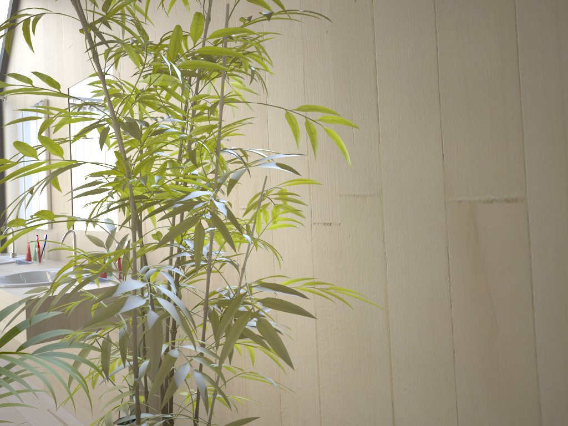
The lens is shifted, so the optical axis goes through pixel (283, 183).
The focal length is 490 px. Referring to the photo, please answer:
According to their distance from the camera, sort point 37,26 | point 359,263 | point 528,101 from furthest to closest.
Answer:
1. point 37,26
2. point 359,263
3. point 528,101

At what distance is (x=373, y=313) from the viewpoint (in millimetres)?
1314

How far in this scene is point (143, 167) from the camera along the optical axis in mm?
1034

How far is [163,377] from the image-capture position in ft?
2.75

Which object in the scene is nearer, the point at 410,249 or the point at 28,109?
the point at 28,109

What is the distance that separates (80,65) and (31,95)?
958 millimetres

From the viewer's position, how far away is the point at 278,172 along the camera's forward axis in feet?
5.21

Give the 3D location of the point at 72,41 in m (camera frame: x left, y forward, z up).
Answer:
(1.26, 2.93, 0.84)

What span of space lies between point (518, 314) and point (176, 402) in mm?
1563

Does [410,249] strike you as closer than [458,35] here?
No

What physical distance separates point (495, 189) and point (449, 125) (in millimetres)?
184

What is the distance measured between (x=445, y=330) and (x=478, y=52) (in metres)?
0.64

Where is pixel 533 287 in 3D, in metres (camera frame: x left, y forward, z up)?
(-0.51, 1.01, -0.21)

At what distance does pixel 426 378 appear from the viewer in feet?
3.93

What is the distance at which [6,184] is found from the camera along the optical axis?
13.5 feet

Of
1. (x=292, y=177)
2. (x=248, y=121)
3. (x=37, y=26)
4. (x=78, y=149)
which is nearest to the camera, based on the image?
(x=292, y=177)

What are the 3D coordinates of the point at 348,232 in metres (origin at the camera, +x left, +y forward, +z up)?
(-0.18, 1.37, -0.14)

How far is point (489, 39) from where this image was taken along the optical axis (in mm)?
1070

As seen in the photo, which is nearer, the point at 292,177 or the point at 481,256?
the point at 481,256

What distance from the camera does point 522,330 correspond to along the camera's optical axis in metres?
1.03

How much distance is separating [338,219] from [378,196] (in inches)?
6.1

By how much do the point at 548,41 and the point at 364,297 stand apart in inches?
29.8

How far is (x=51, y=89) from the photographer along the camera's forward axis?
3.22 meters
